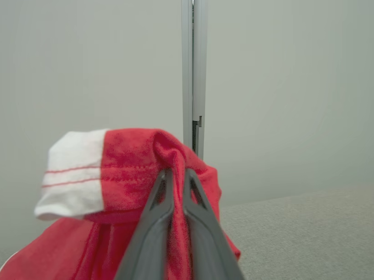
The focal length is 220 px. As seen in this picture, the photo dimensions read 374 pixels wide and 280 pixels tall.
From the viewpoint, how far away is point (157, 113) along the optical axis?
0.666 meters

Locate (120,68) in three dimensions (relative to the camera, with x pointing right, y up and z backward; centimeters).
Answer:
(-17.7, 18.9, -60.9)

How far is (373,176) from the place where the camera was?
0.982m

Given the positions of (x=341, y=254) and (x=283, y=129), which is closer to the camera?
(x=341, y=254)

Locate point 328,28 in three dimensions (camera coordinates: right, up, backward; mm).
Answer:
(447, 353, -732)

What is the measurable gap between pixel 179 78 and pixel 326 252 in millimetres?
535

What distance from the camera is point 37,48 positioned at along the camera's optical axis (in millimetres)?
544

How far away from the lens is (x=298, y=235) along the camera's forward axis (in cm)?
35.4

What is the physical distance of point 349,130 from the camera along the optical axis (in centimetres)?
87.4

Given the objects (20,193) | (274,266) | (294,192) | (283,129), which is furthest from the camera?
(294,192)

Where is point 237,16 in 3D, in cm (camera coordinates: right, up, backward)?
(14.0, 34.2, -65.2)

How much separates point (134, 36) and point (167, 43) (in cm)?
8.6

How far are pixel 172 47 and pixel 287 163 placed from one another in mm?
577

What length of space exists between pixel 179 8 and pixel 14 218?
761 mm

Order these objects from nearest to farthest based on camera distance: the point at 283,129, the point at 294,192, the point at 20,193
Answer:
the point at 20,193 < the point at 283,129 < the point at 294,192

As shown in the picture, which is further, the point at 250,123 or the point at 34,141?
the point at 250,123

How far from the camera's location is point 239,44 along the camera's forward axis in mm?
675

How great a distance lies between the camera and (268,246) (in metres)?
0.327

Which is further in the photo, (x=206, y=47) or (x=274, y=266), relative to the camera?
(x=206, y=47)

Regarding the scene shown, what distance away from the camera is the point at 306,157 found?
85.5cm

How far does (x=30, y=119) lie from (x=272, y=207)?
63.1 centimetres

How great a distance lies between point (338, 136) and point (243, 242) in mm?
745

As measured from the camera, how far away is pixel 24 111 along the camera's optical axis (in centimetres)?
56.8
